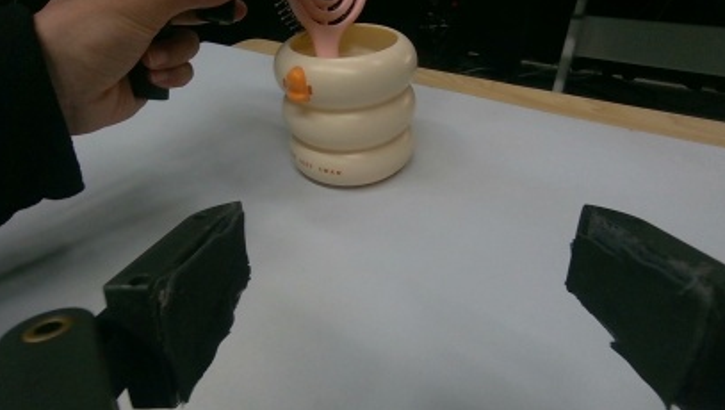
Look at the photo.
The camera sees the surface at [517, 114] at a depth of 38 cm.
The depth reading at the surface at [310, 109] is 26 cm.
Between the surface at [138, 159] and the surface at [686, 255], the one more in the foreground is the surface at [686, 255].
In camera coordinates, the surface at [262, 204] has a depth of 29 cm.
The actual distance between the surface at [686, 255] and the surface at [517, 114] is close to 34 cm.
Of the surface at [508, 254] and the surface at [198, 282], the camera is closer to the surface at [198, 282].
